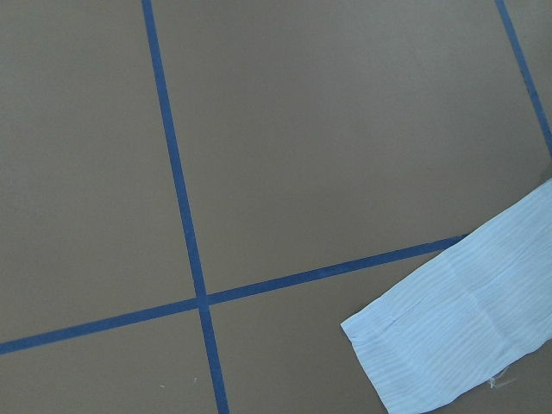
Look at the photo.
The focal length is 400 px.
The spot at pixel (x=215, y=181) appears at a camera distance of 40.0 cm.
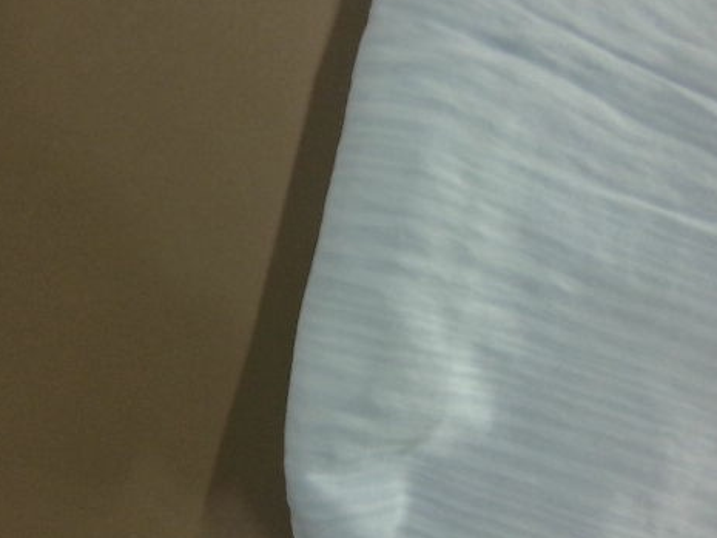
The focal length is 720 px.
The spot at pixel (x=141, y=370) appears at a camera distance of 15.0 cm.
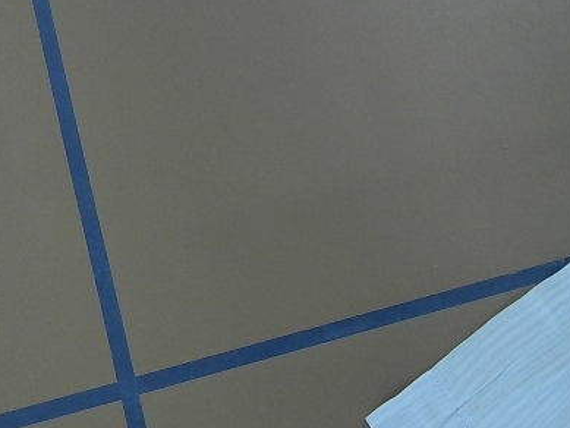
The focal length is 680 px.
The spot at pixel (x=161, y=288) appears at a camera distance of 38.6 cm.
